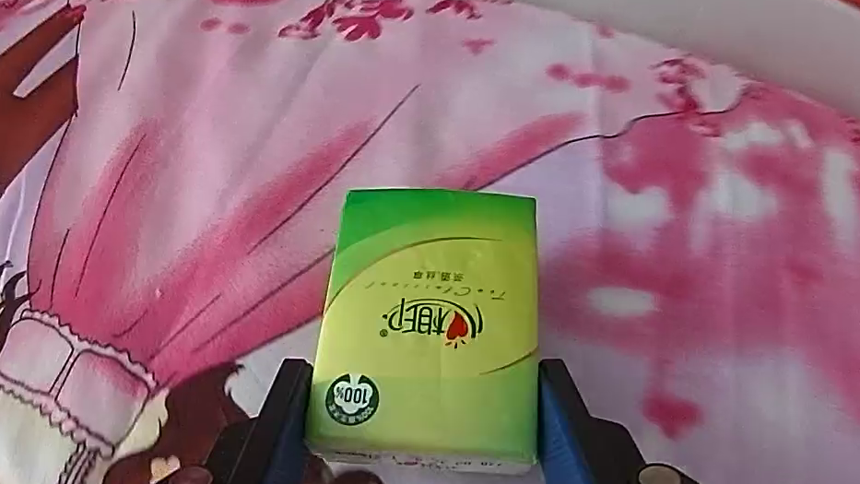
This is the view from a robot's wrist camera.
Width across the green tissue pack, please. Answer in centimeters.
about 4.5 cm
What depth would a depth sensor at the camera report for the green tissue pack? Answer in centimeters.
about 11.3 cm
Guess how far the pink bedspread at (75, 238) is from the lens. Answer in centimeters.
about 16.7 cm
